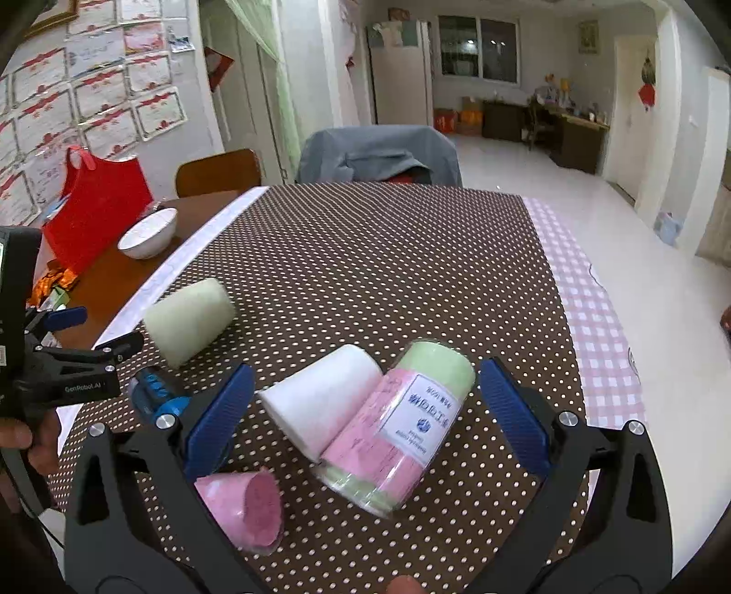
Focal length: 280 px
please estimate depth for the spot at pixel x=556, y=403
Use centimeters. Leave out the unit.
20.6
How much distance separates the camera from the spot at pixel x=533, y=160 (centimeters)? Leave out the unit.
287.6
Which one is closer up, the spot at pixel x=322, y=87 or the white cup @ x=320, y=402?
white cup @ x=320, y=402
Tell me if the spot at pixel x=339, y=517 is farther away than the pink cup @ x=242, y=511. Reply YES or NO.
YES
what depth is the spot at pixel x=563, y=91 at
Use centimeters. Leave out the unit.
282.4
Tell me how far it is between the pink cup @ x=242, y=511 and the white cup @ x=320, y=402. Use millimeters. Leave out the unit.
99
